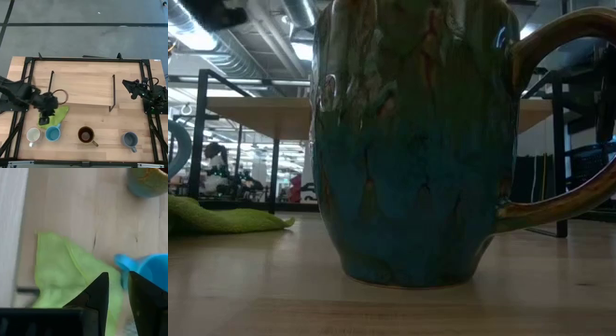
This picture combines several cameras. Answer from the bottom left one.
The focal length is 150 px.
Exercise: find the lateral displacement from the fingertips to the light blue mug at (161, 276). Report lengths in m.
0.097m to the right
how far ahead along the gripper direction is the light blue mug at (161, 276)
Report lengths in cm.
14.5cm
